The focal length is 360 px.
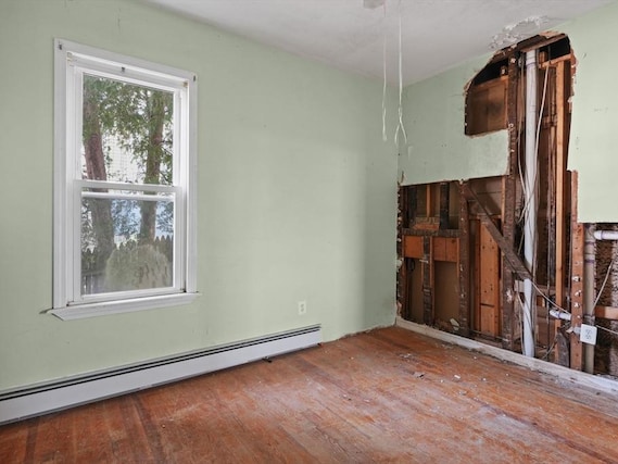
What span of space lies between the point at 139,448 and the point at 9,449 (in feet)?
2.12

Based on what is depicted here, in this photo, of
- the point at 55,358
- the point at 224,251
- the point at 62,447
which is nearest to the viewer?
the point at 62,447

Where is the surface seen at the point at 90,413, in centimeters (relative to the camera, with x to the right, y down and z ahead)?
(-130, 108, 214)

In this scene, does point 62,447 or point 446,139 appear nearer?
point 62,447

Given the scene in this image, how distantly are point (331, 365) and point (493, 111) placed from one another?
2658 millimetres

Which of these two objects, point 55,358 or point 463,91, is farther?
point 463,91

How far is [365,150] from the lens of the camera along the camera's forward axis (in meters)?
3.69

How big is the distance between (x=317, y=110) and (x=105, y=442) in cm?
288

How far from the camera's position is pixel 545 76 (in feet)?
9.43

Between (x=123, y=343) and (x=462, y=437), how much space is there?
83.9 inches

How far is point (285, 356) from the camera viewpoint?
10.1 feet

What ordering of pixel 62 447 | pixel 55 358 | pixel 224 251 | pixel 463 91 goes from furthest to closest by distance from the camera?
pixel 463 91 > pixel 224 251 > pixel 55 358 > pixel 62 447

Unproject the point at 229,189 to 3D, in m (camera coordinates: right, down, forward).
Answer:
(-0.62, -0.33, 2.83)

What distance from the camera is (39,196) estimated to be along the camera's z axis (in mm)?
2115

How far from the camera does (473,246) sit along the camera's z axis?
346 centimetres

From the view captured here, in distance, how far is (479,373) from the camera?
2.79 m

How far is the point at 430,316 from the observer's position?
12.3 feet

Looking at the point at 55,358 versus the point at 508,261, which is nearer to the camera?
the point at 55,358

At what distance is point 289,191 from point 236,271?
2.73 feet

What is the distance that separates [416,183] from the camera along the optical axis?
382cm

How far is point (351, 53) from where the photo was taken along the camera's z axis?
10.4 ft

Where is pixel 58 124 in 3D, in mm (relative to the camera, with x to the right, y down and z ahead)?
(-1503, -645, 2148)

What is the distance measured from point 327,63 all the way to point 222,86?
3.66 ft
